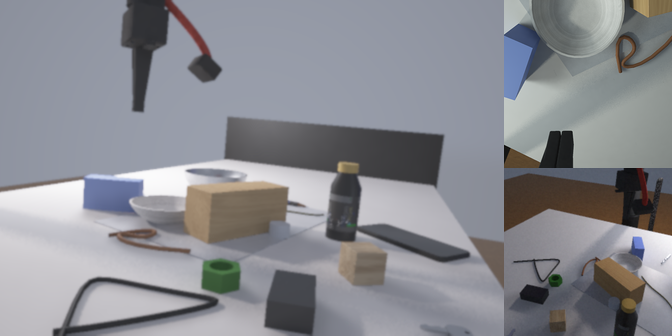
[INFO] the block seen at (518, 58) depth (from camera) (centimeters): 19.2
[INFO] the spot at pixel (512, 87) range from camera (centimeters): 21.8
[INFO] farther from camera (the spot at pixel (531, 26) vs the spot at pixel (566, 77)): spot at pixel (566, 77)
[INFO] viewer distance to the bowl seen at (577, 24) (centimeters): 21.8
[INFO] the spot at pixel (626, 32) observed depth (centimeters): 23.2
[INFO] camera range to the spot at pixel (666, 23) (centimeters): 22.7
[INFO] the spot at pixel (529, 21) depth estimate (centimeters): 21.9
